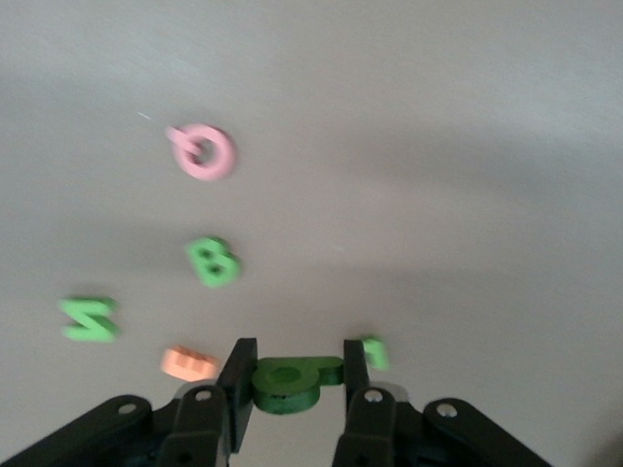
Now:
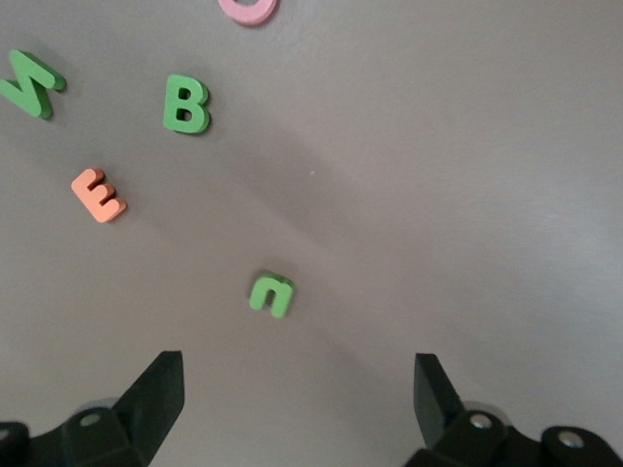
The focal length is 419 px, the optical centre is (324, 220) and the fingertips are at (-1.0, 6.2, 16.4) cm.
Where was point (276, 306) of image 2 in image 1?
[378, 363]
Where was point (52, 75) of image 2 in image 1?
[102, 303]
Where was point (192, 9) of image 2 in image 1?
[172, 189]
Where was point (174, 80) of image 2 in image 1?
[191, 247]
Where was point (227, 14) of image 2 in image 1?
[200, 178]
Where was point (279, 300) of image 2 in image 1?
[378, 357]
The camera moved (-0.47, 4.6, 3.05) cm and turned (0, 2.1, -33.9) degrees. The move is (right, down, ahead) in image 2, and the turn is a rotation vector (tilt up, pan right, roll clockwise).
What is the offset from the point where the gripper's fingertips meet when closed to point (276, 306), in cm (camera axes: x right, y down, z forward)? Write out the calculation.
In image 1: (378, 363)
Lens distortion: small
Without the rotation = (378, 363) rotated by (0, -2.1, 33.9) degrees = (275, 364)
Parallax in y = 364 − 306 = 58 px
Pixels from centre = 364 − 220 = 144 px
Depth = (focal length × move down − pixels from centre × move ahead) ÷ parallax = (419 × 4.6 − 144 × 3.05) ÷ 58 = (1927.4 − 439.2) ÷ 58 = 1488.2 ÷ 58 = 25.7 cm
Right of the camera = (x − centre x) × depth ÷ focal length = (276 − 324) × 25.7 ÷ 419 = -2.9 cm
Down from the camera = (y − centre y) × depth ÷ focal length = (306 − 220) × 25.7 ÷ 419 = 5.3 cm
From the fingertips = (right, down, depth) − fingertips = (-2.9, 5.3, 25.7) − (-1.0, 6.2, 16.4) = (-1.9, -0.9, 9.3) cm
Between the fingers? no
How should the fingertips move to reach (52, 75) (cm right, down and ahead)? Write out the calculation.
In image 1: (102, 303)
Lens distortion: small
Without the rotation = (102, 303) rotated by (0, -2.1, 33.9) degrees = (74, 159)
Parallax in y = 159 − 75 = 84 px
Pixels from centre = 159 − 220 = -61 px
Depth = (focal length × move down − pixels from centre × move ahead) ÷ parallax = (419 × 4.6 − (-61) × 3.05) ÷ 84 = (1927.4 − (-186.05)) ÷ 84 = 2113.45 ÷ 84 = 25.2 cm
Right of the camera ≈ -16.6 cm
Down from the camera ≈ -8.8 cm
From the fingertips = (right, down, depth) − fingertips = (-16.6, -8.8, 25.2) − (-1.0, 6.2, 16.4) = (-15.6, -15.0, 8.8) cm
Between the fingers? no
